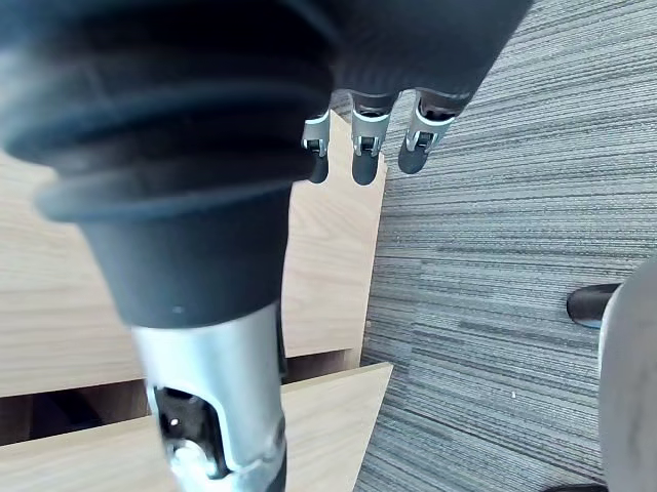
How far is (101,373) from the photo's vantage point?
30.9 centimetres

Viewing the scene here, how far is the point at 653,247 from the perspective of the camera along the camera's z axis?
464mm

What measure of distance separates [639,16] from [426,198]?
0.47m

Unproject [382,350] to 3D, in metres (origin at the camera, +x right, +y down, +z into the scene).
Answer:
(0.145, 0.215, 0.716)

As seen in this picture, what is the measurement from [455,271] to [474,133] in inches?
11.72

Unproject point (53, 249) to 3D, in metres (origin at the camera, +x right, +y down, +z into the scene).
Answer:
(-0.239, -0.007, 0.279)

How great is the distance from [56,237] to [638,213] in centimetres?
77.0

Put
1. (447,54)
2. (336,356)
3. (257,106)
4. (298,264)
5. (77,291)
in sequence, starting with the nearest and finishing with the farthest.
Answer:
(257,106) → (447,54) → (77,291) → (298,264) → (336,356)

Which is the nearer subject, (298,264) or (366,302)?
(298,264)

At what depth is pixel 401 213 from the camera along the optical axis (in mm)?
740

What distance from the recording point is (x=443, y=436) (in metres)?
0.61

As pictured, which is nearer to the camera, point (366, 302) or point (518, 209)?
point (518, 209)

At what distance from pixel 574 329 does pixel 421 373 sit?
0.28m

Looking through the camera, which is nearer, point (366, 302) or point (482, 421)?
point (482, 421)

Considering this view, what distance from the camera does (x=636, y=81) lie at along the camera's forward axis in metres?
0.50

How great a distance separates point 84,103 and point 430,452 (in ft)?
2.47

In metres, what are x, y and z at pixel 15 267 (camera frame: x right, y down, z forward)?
(-0.256, 0.008, 0.259)

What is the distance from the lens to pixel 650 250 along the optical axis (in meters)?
0.47

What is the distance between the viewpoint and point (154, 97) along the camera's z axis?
4.2 cm

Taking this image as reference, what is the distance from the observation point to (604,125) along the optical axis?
0.53m

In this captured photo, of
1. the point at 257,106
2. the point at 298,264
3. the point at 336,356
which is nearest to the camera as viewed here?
the point at 257,106

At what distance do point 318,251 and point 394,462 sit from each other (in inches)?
19.04

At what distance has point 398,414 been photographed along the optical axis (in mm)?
670
